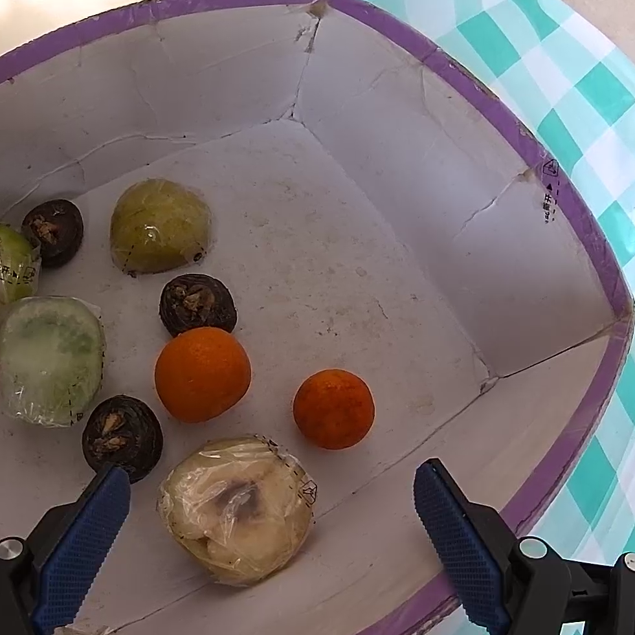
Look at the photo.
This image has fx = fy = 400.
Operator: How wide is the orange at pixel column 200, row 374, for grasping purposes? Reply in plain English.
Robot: Roughly 4.3 cm.
